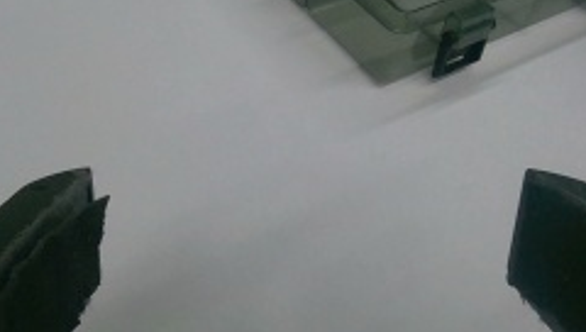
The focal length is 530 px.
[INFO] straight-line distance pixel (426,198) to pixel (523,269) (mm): 122
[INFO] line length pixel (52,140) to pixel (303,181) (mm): 107
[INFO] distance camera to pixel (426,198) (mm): 219
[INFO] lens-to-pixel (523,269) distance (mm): 97
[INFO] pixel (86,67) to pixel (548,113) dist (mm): 219
